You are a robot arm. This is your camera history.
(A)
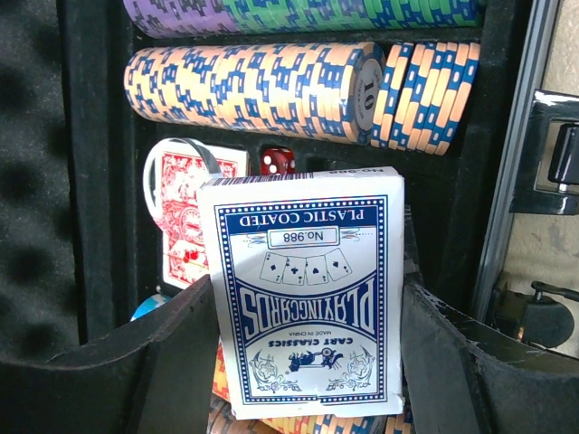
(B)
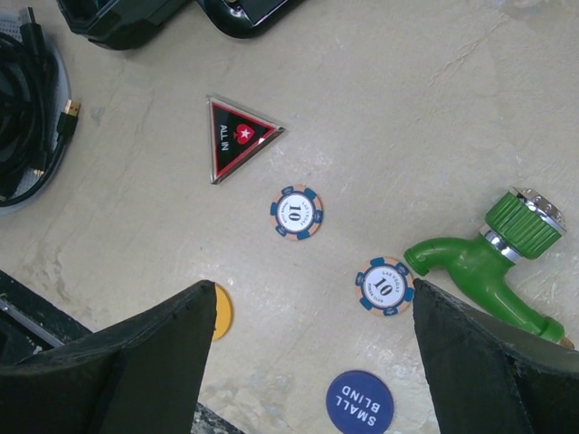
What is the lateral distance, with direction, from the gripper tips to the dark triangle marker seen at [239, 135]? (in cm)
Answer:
left: 5.7
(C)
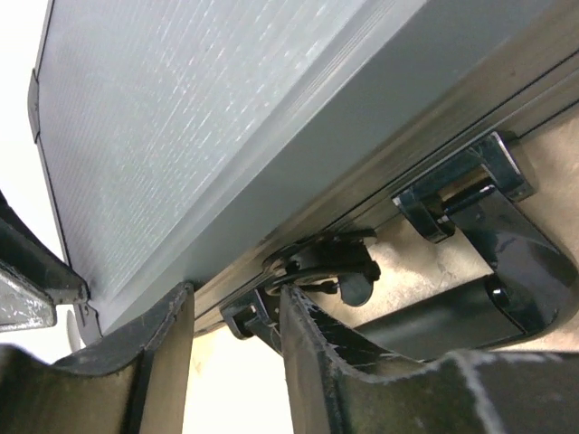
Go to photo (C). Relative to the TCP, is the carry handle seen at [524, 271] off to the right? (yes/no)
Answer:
yes
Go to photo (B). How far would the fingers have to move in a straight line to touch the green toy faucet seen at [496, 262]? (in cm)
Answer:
13.2
